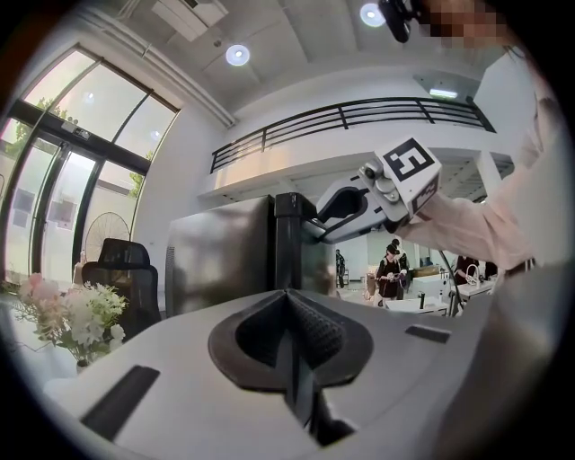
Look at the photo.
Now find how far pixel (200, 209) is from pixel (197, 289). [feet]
~10.4 feet.
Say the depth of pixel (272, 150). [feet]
~6.6 feet.
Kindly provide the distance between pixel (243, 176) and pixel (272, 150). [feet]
~2.1 feet.
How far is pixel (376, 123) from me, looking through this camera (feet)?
~5.2 feet.
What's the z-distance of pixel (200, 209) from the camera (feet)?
~9.2 feet.
